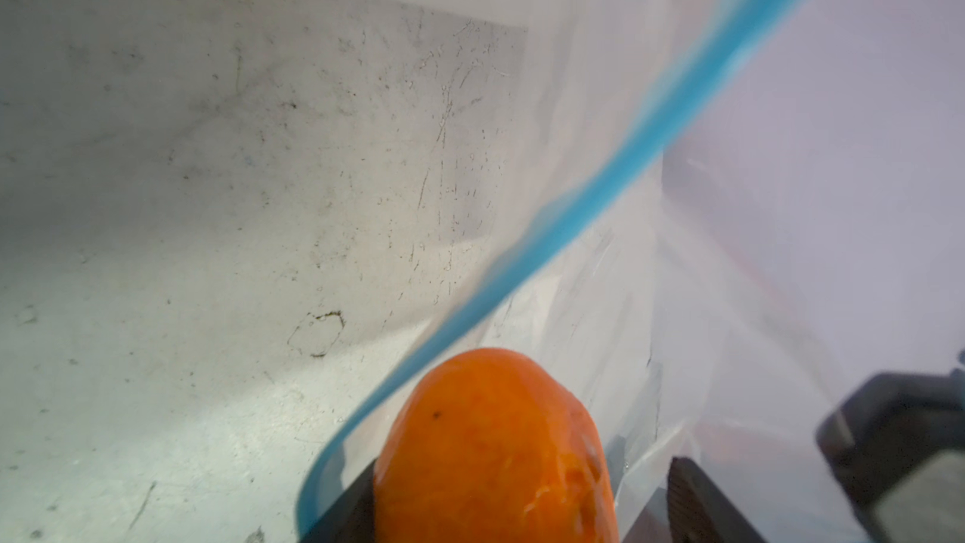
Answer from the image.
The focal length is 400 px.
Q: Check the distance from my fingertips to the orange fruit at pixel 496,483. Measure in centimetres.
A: 2.1 centimetres.
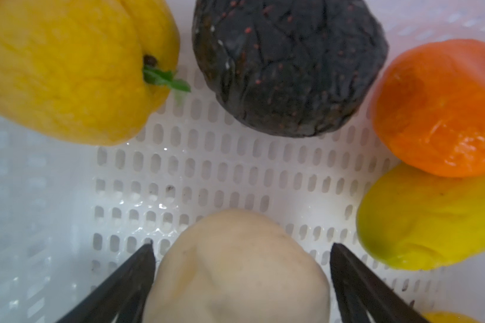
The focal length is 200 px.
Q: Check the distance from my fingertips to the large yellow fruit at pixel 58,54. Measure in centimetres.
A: 9.5 centimetres.
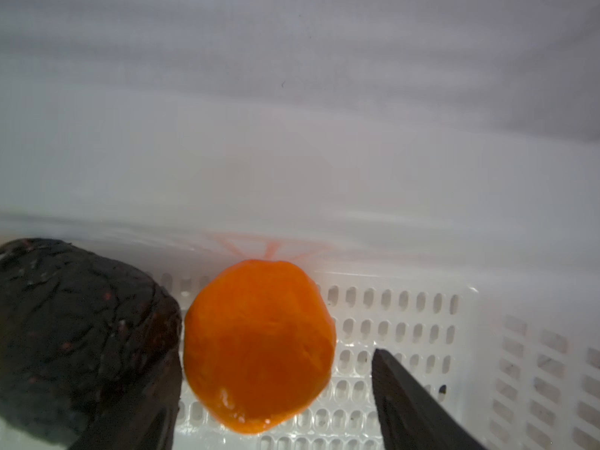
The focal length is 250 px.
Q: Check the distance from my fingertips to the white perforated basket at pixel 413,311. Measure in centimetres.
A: 8.4 centimetres.
